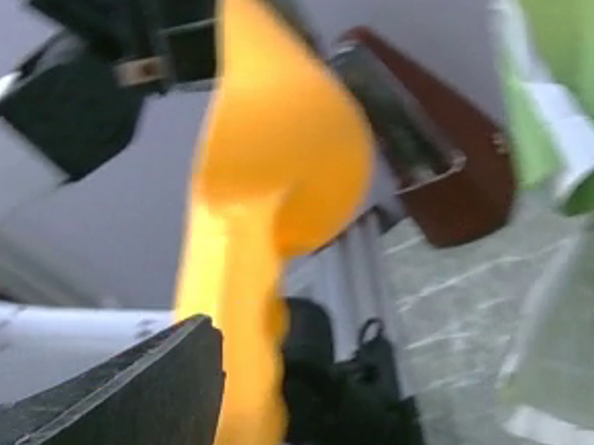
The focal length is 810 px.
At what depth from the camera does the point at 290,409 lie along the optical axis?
1.863 ft

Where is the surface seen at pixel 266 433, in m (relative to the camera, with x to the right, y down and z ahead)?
(-0.006, 0.041, 0.158)

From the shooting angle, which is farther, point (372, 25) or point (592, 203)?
point (372, 25)

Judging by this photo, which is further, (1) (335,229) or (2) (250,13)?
(2) (250,13)

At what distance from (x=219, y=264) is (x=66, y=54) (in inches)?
10.88

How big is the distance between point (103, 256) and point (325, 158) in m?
0.713

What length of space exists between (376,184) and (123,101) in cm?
46.6

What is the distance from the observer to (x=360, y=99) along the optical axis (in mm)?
696

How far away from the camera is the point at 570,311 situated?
291mm

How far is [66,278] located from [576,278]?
0.690m

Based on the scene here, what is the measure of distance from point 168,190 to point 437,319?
32.5 centimetres

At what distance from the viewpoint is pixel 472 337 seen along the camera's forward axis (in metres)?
0.641

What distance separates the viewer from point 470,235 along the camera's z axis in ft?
2.357

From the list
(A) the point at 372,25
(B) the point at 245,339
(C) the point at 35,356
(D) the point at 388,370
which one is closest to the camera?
(B) the point at 245,339

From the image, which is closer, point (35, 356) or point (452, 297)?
point (35, 356)

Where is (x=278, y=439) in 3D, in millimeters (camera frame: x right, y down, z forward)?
(-3, 43, 161)

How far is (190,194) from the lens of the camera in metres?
0.865

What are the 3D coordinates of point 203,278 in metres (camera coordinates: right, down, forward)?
(-0.021, 0.013, 0.189)

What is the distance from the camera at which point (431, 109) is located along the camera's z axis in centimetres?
68.6

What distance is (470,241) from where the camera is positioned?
72.3cm

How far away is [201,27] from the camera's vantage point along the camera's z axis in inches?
12.88

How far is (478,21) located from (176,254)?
40.4 centimetres

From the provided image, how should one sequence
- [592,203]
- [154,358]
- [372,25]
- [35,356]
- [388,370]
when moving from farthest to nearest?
[372,25], [388,370], [35,356], [592,203], [154,358]
